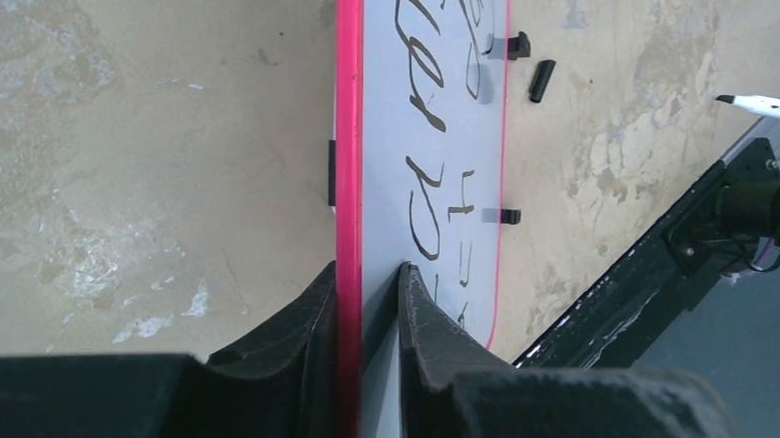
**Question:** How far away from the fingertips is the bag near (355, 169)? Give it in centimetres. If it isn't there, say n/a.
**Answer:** n/a

